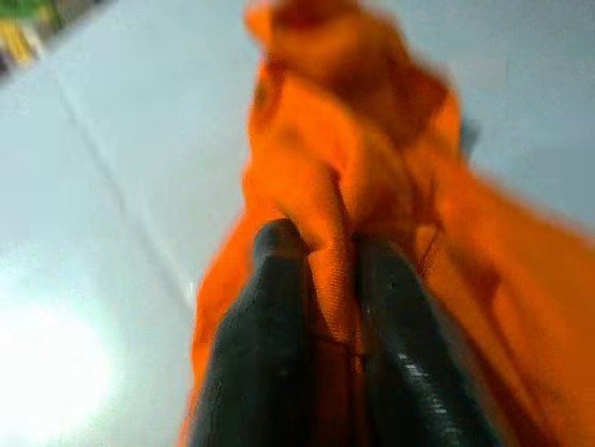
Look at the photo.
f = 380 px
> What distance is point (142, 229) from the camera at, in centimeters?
18.8 centimeters
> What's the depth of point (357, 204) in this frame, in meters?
0.094 meters
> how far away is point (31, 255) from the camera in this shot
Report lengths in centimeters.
18.1 centimeters
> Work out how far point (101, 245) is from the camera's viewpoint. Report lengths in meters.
0.182 meters
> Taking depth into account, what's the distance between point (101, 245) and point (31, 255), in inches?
1.3 inches
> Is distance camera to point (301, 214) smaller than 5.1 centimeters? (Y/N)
N
